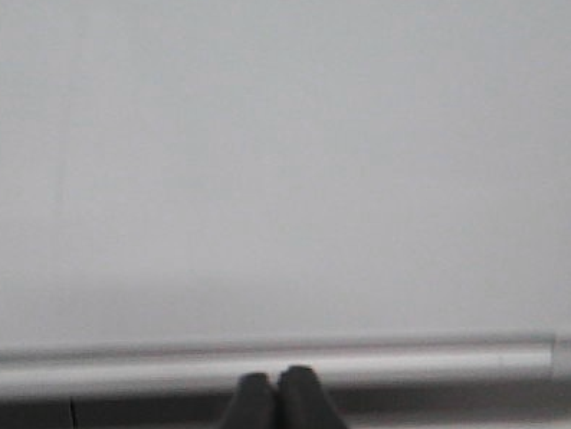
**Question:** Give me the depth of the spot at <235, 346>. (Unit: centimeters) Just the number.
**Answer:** 26.6

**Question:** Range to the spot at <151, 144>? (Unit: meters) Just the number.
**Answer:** 0.227

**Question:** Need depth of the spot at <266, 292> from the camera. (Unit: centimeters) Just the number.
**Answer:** 25.7

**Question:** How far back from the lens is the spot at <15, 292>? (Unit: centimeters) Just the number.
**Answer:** 24.7

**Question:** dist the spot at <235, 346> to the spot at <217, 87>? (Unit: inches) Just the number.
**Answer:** 4.0

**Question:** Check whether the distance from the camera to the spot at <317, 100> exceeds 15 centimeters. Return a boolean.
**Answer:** True

